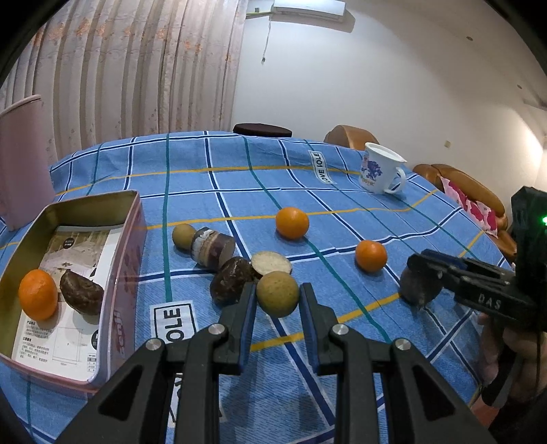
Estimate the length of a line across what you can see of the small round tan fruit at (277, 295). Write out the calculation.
True span ~ 2.6 cm
Opposite edges: (273, 271), (282, 317)
Span in the image = sqrt((282 - 273)**2 + (317 - 271)**2) = 47 px
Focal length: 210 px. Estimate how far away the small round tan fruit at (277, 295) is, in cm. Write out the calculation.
Depth = focal length * true span / span in the image = 210 * 2.6 / 47 = 11.6 cm
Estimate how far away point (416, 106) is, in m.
1.831
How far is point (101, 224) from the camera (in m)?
0.191
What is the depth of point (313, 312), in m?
0.090
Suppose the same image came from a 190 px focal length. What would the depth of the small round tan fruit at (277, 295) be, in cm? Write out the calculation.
Depth = focal length * true span / span in the image = 190 * 2.6 / 47 = 10.5 cm
